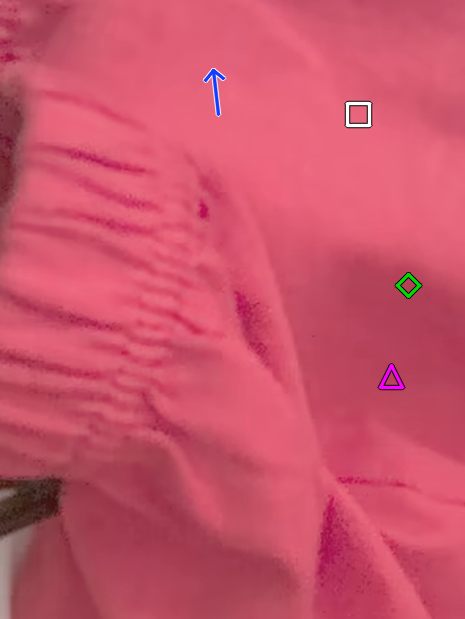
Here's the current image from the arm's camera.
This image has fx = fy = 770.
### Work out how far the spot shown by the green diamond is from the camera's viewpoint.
13 cm

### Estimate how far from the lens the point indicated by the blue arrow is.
12 cm

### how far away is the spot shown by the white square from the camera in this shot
13 cm

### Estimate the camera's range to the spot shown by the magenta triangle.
13 cm

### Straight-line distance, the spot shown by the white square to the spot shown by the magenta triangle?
4 cm

